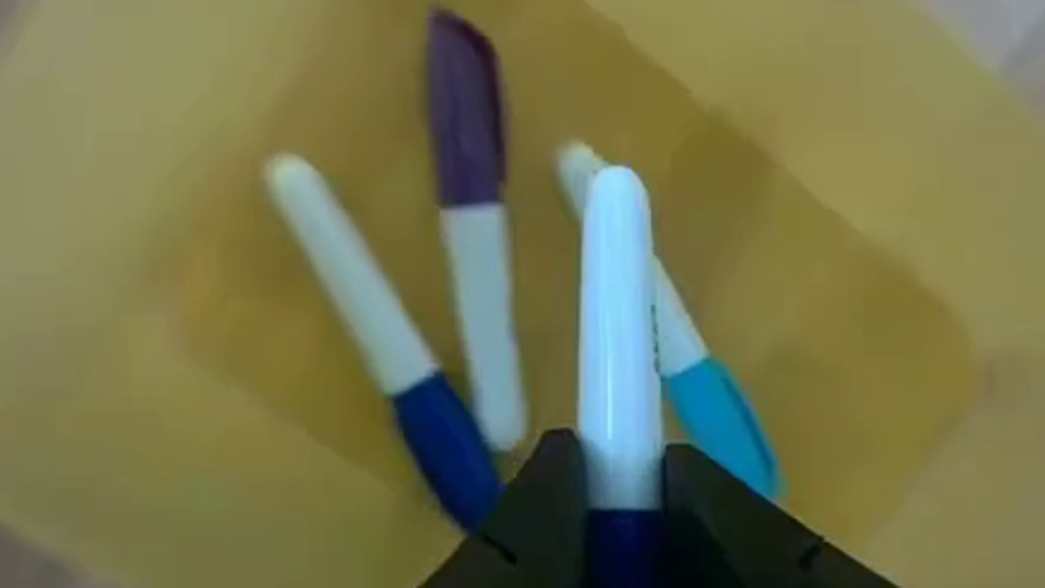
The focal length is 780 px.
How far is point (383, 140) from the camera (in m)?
0.16
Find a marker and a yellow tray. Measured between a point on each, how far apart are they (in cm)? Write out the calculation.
Marker: pixel (445, 442), depth ≈ 16.1 cm
Yellow tray: pixel (1038, 402), depth ≈ 18.5 cm
Difference in the image plane ≈ 13.9 cm
Depth difference = 18.5 − 16.1 = 2.4 cm
Straight-line distance = √(difference in the image plane² + depth difference²) = √(13.9² + 2.4²) = 14.1 cm
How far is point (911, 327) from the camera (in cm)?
17.9
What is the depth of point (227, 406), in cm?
16.7
